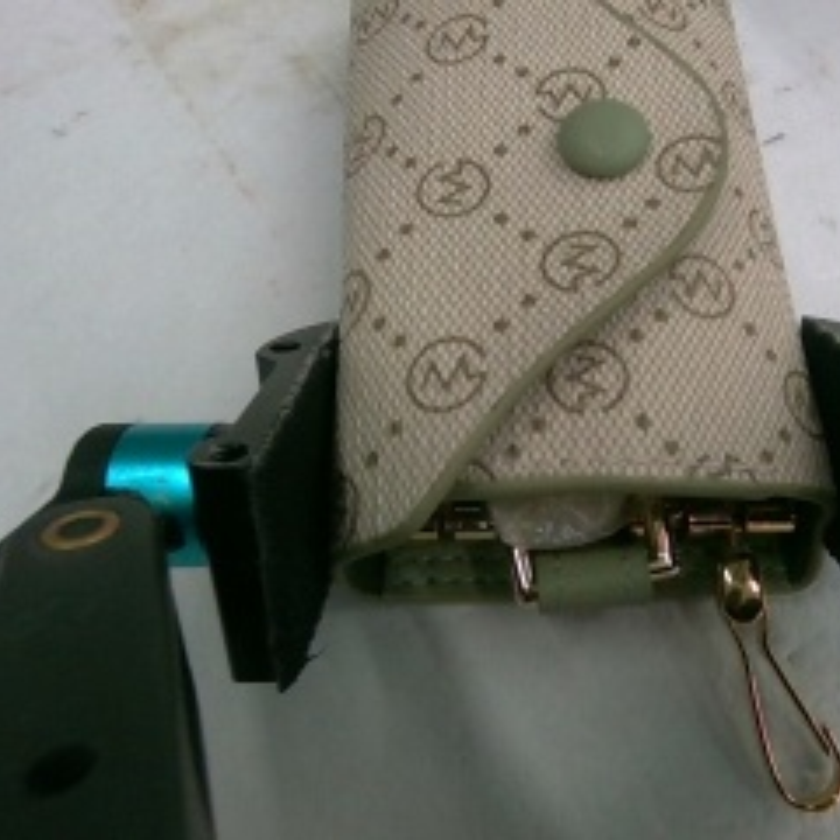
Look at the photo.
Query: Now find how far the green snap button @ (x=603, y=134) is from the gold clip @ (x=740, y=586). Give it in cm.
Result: Roughly 5 cm.
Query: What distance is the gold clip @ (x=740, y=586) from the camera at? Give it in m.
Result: Roughly 0.08 m.
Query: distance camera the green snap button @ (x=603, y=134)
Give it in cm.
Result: Roughly 9 cm.
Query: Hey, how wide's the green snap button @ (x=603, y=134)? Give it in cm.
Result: Roughly 1 cm.
